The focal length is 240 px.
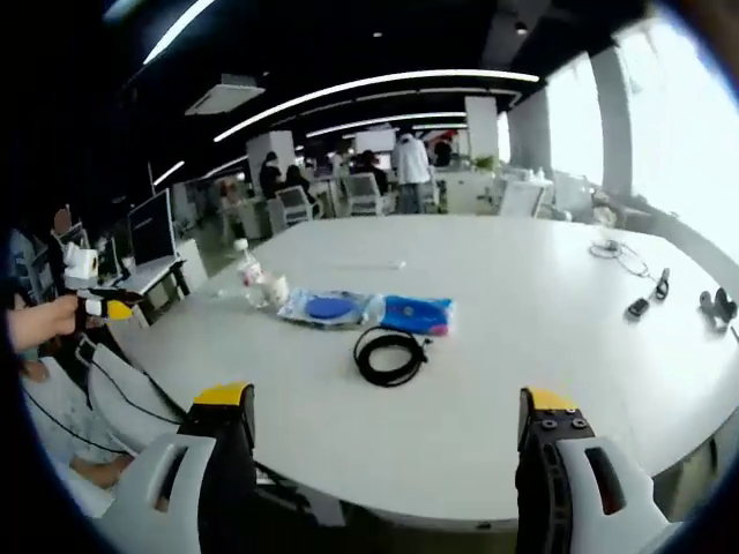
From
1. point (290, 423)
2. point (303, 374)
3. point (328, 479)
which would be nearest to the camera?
point (328, 479)

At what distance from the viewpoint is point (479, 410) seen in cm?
27.9

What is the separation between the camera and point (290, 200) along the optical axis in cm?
308.0

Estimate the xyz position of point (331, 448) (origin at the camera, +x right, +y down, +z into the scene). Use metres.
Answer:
(-0.066, 0.212, 0.253)

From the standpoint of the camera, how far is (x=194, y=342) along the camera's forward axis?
457 mm

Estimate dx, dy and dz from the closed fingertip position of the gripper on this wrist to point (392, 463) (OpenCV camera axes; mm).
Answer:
(-1, 160, 103)

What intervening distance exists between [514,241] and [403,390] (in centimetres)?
69.9

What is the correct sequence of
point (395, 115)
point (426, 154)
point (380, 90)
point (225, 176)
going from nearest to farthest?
point (426, 154), point (380, 90), point (225, 176), point (395, 115)

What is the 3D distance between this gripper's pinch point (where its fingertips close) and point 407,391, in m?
0.23

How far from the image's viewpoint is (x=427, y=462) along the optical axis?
0.743 feet

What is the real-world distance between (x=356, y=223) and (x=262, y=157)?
4731mm

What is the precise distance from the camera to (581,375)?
0.28m

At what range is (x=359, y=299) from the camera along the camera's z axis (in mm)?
544

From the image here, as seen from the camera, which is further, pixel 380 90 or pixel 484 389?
pixel 380 90

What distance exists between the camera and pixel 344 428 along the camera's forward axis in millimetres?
280

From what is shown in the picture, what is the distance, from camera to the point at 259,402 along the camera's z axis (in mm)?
319

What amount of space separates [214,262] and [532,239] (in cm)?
431.1

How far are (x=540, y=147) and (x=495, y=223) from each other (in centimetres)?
415.0

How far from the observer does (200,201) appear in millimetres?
3979

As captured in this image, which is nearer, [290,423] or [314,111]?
[290,423]

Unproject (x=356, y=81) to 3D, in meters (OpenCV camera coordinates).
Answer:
(-0.465, -3.415, 3.096)

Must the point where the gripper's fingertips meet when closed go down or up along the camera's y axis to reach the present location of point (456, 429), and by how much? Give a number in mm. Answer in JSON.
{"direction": "down", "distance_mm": 134}

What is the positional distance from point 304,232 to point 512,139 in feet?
20.01

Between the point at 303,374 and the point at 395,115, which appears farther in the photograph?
the point at 395,115

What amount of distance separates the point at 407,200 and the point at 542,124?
10.715 feet

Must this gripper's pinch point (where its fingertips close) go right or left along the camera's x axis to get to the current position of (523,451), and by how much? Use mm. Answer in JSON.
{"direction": "right", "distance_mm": 45}

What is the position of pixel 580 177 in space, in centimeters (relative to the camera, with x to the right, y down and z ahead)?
(179.0, -95.4, 152.6)
